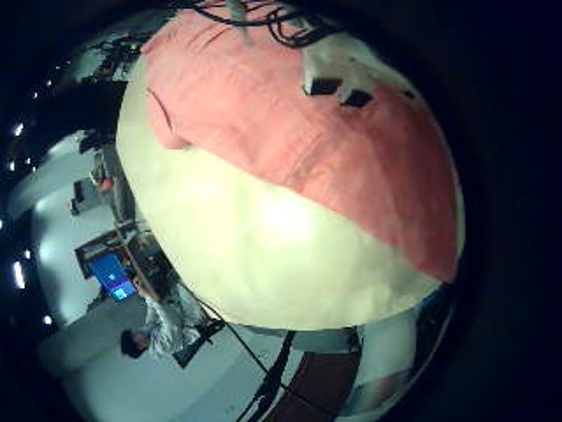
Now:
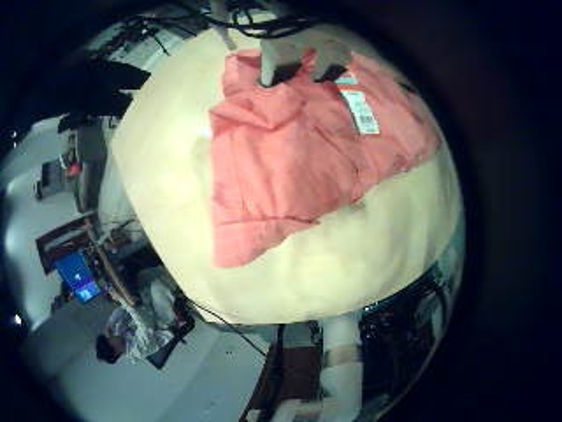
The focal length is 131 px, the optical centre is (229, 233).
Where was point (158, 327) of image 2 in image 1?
[186, 325]
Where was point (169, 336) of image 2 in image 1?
[196, 335]
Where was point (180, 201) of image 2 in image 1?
[152, 169]
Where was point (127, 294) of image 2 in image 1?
[152, 290]
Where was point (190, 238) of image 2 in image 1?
[166, 208]
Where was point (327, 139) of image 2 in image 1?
moved
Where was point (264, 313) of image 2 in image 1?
[266, 313]
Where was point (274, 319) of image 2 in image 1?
[283, 322]
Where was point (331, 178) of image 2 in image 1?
moved
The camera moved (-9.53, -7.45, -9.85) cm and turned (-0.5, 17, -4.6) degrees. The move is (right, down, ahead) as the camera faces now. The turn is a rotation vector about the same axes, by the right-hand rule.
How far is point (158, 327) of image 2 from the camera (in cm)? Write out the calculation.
Match in image 1: (186, 325)
Lens distortion: too large to triangulate
Estimated depth: about 94.5 cm
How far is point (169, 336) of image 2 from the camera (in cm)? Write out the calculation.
Match in image 1: (196, 335)
Lens distortion: too large to triangulate
Estimated depth: about 97.8 cm
